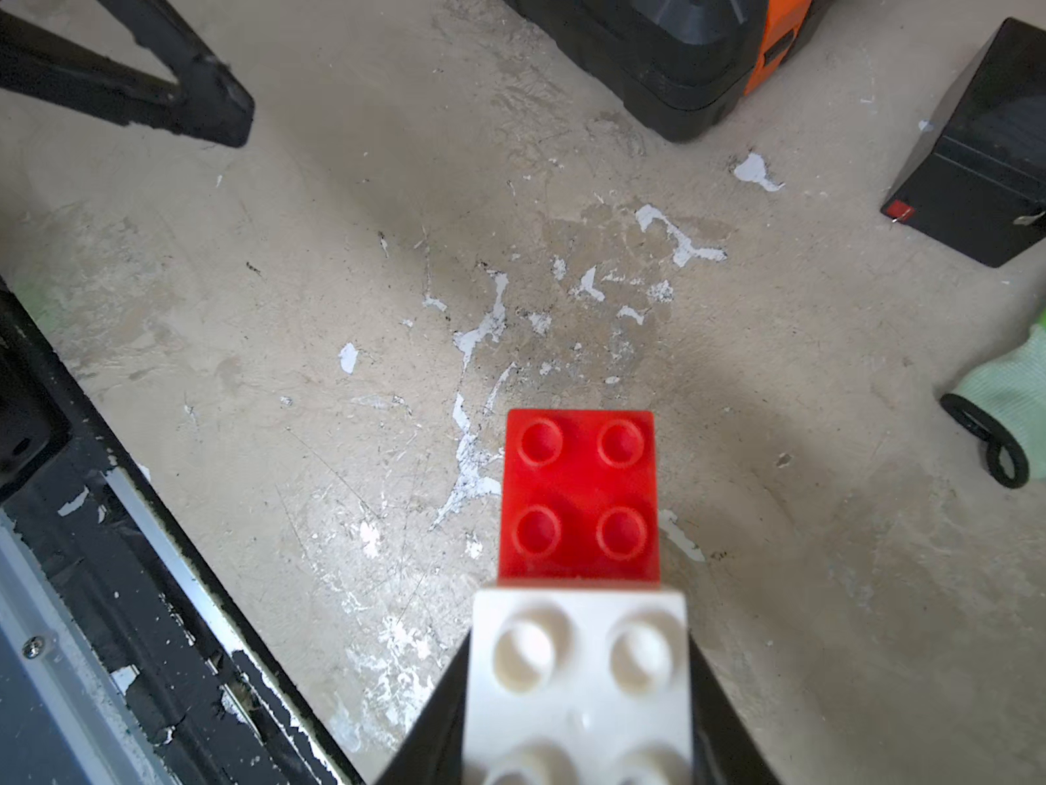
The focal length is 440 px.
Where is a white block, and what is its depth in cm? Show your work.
Position in the image: (580, 673)
Edges: (467, 686), (689, 686)
Size in the image = 689 - 467 = 222 px
Real size ≈ 3.2 cm
Depth = focal length × real size / size in the image = 440 × 3.2 / 222 = 6.3 cm
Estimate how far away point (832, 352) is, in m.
0.249
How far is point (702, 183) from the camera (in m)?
0.280
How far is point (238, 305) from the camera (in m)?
0.281
